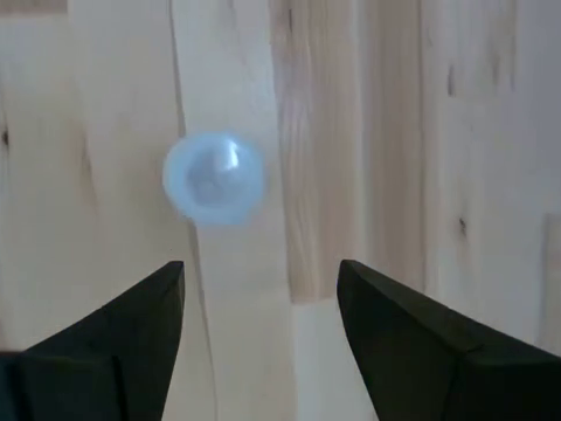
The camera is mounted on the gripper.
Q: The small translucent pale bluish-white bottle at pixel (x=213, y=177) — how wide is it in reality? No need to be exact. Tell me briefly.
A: About 3 centimetres.
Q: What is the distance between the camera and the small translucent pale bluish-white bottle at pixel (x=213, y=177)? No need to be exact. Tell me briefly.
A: Around 12 centimetres.
